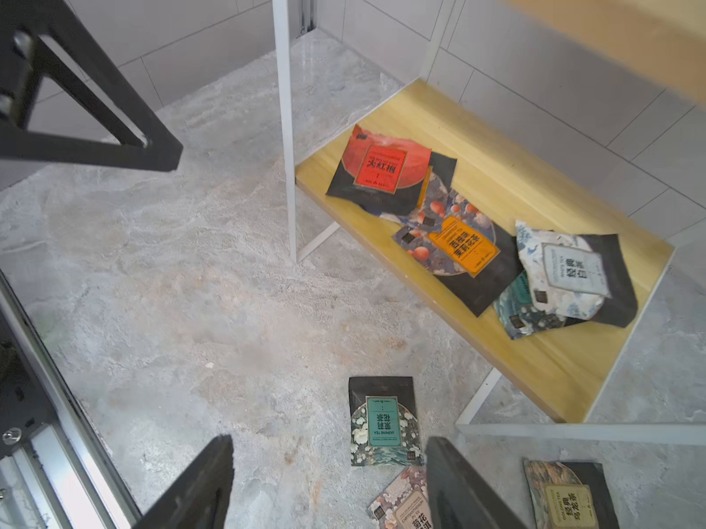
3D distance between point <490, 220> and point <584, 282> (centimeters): 8
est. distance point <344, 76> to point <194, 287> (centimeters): 51
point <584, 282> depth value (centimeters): 25
